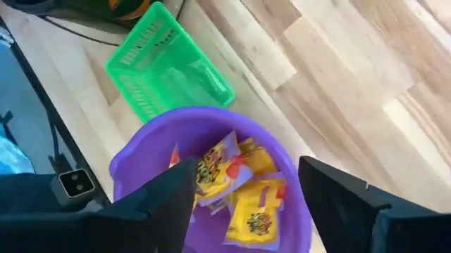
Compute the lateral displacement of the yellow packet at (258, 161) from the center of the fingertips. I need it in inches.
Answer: 0.8 right
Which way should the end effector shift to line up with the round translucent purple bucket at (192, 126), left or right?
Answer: left
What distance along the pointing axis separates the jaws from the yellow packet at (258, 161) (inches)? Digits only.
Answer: 4.4
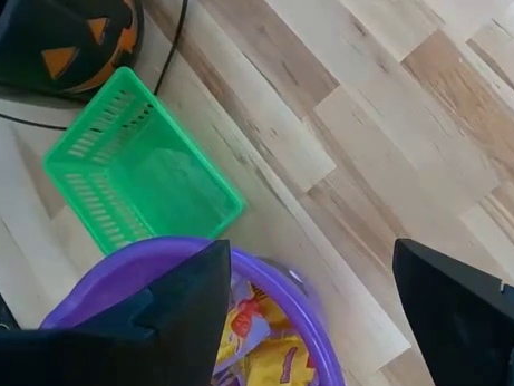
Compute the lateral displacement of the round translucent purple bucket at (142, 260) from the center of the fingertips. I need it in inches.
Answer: 3.4 left
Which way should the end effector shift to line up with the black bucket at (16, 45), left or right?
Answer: left
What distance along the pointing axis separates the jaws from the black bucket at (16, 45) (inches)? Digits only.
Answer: 5.8
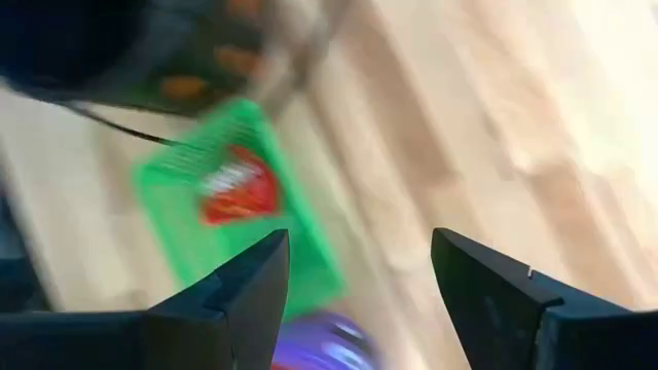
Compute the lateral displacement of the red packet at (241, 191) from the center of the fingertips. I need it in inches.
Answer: 3.5 left
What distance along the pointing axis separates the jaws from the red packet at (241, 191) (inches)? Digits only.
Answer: 6.4
